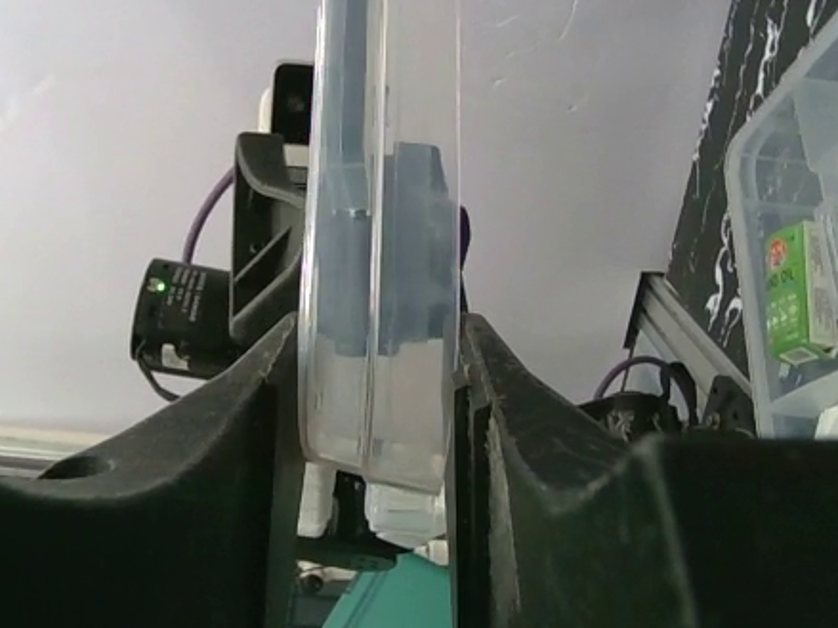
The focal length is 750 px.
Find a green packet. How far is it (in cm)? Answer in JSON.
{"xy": [804, 336], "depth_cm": 32.7}
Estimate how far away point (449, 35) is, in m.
0.14
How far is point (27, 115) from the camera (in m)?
0.77
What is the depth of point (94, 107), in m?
0.77
